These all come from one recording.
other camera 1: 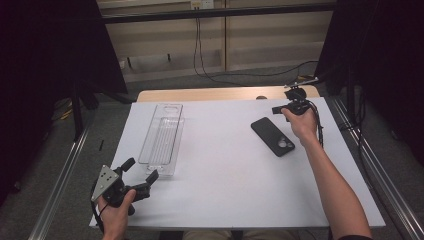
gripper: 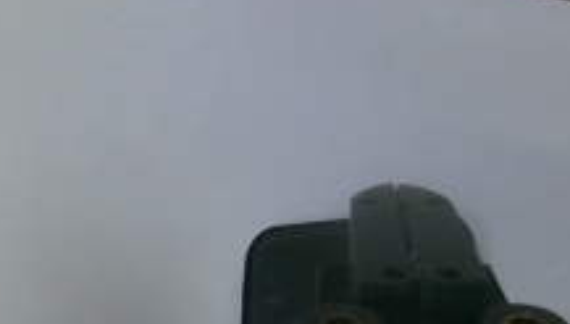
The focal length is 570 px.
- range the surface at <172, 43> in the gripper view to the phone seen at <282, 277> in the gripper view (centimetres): 13.5
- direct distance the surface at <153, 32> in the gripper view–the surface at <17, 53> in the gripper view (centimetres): 7.5
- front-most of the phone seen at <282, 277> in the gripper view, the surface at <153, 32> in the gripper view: phone seen at <282, 277> in the gripper view
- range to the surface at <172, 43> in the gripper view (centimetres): 27.5
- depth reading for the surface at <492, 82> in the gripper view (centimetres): 21.3
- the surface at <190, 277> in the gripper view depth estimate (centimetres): 21.2
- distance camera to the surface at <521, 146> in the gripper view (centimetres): 19.7
